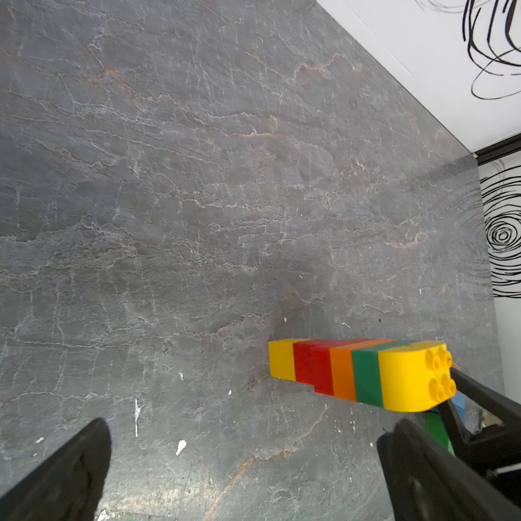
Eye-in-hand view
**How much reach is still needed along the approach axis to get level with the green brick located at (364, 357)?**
3.1 inches

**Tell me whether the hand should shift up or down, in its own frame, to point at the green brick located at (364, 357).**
down

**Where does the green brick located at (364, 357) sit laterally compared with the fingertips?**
right 2.8 inches

